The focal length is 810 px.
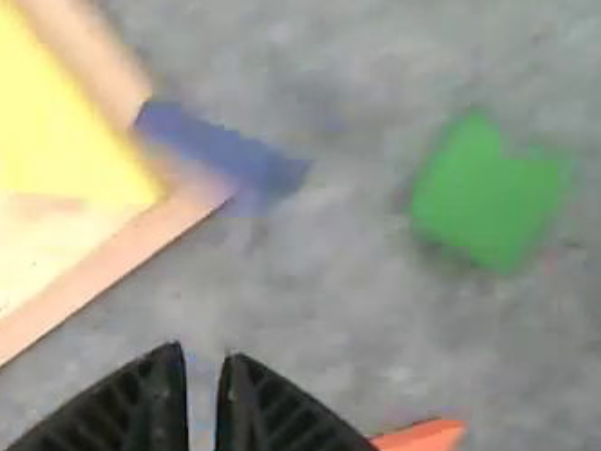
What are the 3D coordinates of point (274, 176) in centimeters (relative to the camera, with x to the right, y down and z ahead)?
(-0.8, -1.4, 23.3)

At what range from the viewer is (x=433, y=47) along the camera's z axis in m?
0.233

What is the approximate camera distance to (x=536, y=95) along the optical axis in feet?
0.787

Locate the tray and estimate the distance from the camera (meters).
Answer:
(49, 294), 0.230 meters

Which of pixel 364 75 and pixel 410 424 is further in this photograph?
pixel 410 424

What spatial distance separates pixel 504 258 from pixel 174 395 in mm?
144

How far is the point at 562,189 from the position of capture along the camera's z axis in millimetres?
244

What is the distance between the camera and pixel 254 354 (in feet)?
0.801

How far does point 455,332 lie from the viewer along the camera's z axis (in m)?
0.252

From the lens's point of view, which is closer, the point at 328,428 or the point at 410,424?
the point at 328,428

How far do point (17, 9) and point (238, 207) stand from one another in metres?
0.079

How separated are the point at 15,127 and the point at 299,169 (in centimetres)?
7.9

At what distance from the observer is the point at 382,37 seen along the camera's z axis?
0.754 ft

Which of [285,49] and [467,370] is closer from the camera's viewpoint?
[285,49]

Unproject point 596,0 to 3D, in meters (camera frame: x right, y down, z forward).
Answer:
(0.083, -0.063, 0.237)

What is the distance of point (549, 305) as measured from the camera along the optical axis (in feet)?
0.834

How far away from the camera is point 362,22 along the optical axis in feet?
0.749

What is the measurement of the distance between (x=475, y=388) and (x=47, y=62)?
0.159 meters
